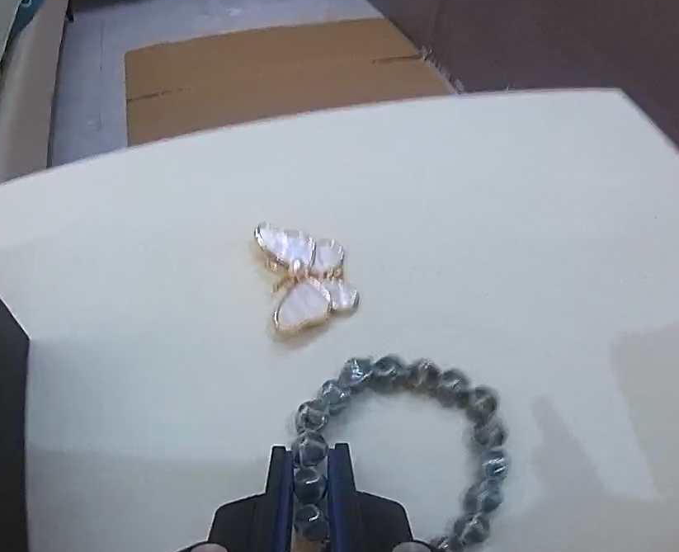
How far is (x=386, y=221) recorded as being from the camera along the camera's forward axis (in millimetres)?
188

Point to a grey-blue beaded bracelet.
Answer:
(440, 415)

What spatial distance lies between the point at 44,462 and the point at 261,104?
94.8 centimetres

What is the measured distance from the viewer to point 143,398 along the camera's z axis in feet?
0.457

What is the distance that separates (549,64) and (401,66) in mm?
423

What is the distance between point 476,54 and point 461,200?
0.908 m

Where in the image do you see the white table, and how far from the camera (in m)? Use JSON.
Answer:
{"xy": [598, 273], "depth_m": 0.183}

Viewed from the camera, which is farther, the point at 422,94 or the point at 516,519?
the point at 422,94

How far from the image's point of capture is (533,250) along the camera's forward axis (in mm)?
187

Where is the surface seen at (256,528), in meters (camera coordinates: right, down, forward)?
(-0.015, 0.045, 0.083)

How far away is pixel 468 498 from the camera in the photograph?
12.9 centimetres

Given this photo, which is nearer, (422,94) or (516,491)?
(516,491)

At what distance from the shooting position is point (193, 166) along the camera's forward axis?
199 mm

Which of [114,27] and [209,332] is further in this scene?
[114,27]

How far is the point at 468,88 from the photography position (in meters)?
1.026

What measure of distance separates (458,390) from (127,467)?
0.099 m

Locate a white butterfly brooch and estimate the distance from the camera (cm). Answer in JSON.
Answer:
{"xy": [306, 280], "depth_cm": 16.5}

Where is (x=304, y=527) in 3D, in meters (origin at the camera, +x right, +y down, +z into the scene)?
(-0.008, 0.063, 0.116)

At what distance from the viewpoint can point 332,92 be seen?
1020 millimetres

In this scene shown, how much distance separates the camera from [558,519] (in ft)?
0.416
